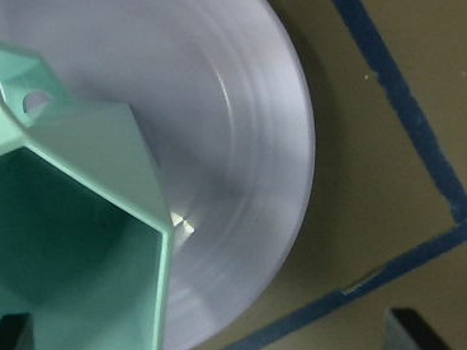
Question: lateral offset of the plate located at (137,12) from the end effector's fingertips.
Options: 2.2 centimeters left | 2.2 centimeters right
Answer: 2.2 centimeters left

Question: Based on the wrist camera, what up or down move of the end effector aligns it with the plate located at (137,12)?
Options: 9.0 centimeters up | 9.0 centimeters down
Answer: 9.0 centimeters up

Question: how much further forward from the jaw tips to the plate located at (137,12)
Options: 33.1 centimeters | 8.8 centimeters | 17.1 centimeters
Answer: 8.8 centimeters

